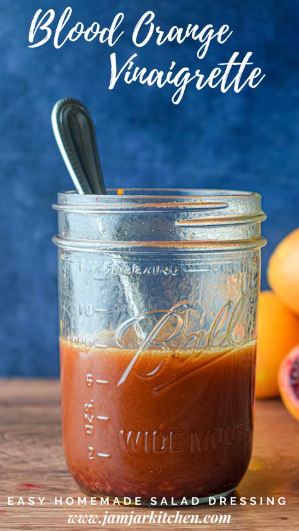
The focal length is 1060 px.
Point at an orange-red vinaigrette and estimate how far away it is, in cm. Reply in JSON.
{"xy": [156, 420], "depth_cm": 41.0}
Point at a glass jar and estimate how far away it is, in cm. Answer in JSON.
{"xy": [157, 340], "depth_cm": 40.9}
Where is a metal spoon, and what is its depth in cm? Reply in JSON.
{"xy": [78, 144], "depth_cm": 44.3}
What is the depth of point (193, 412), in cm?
41.2
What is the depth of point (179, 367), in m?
0.409
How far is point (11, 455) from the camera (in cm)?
47.8
